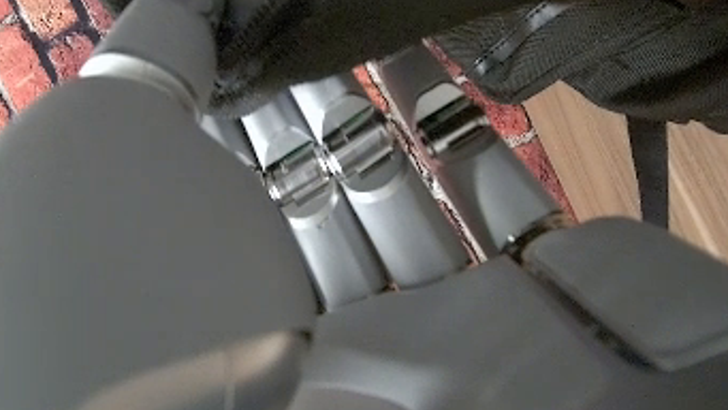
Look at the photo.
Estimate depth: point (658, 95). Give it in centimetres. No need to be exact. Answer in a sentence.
It's about 23 centimetres away.
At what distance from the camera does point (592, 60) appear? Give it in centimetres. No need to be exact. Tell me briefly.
23 centimetres from the camera.
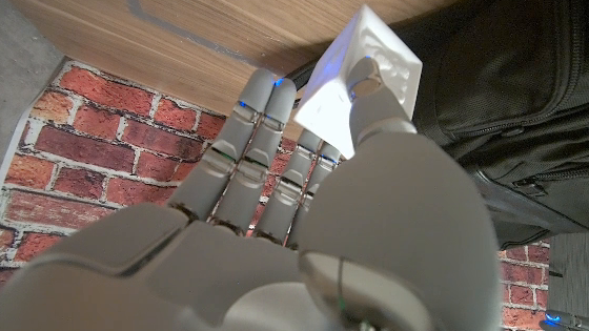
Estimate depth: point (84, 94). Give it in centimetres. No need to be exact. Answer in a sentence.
It's about 54 centimetres away.
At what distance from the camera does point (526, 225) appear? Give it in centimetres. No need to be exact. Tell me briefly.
34 centimetres from the camera.
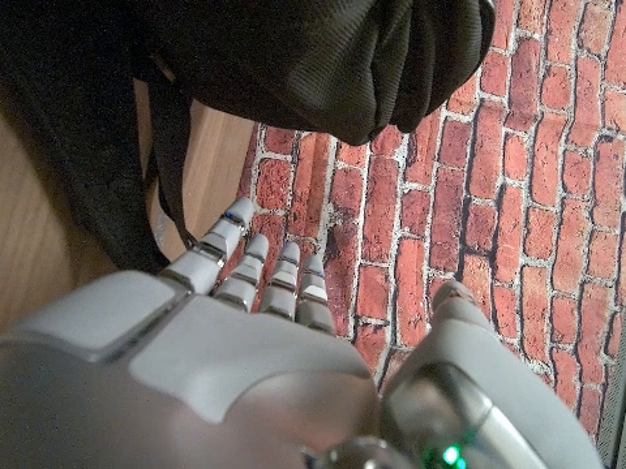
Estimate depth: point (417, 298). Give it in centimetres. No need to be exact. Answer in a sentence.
It's about 52 centimetres away.
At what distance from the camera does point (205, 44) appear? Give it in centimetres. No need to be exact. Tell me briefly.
12 centimetres from the camera.
